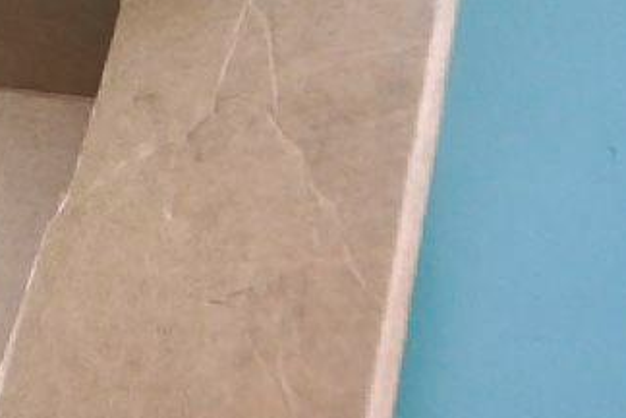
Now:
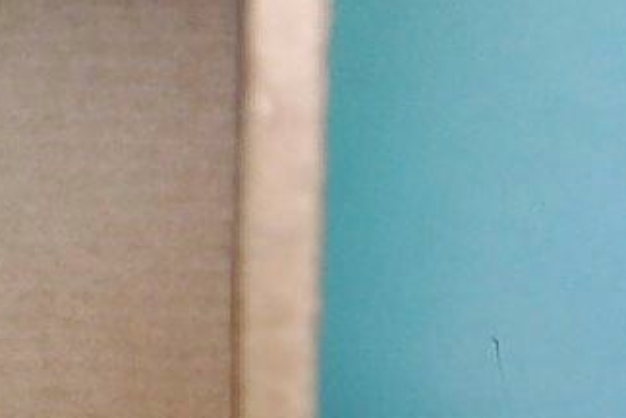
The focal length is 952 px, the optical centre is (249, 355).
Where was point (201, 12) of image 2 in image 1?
out of view
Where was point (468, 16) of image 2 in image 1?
out of view
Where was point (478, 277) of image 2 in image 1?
[583, 66]
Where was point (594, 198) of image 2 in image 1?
out of view
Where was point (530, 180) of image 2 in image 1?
out of view
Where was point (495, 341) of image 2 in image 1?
[598, 140]
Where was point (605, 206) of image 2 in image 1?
out of view
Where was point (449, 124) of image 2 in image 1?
out of view
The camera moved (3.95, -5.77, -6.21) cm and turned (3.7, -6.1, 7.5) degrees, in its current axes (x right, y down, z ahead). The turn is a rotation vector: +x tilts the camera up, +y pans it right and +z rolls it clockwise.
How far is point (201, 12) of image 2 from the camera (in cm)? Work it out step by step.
Match in image 1: out of view, so can't triangulate
Depth by eye ≈ 14.9 cm
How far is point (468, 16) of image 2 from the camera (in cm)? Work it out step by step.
Match in image 1: out of view, so can't triangulate
Depth by eye ≈ 39.8 cm
